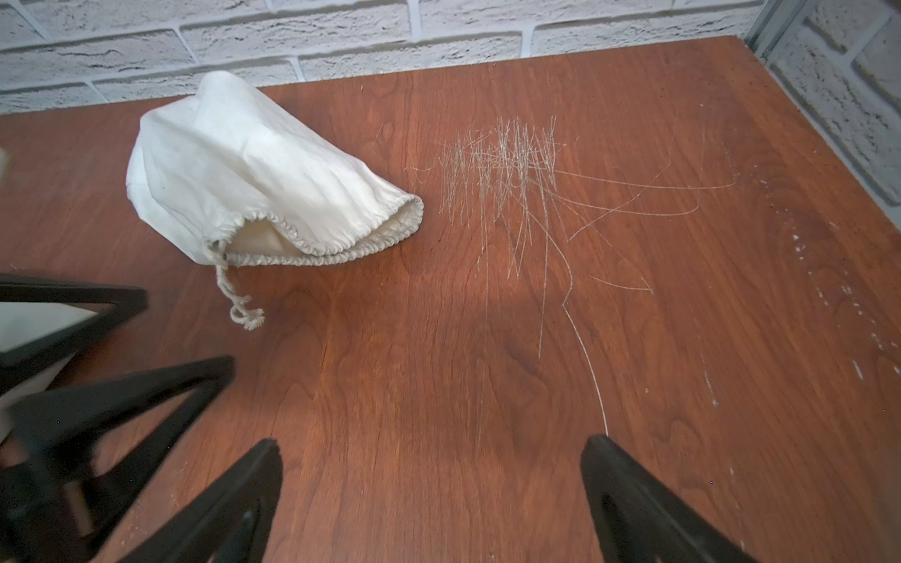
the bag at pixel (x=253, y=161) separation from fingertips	263 mm
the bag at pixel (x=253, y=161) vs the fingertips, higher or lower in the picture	higher
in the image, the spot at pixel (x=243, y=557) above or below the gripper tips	below
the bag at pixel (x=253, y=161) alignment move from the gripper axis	left: 152 mm / up: 51 mm
